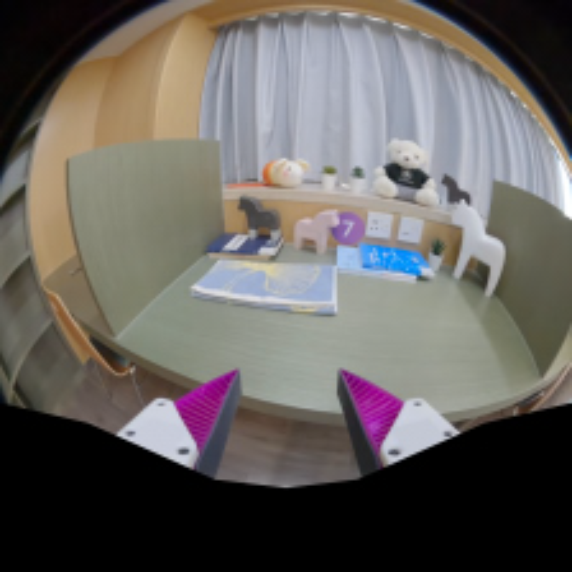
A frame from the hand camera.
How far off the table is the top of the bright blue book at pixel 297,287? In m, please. 0.016 meters
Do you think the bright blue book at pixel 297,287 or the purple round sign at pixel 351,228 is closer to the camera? the bright blue book
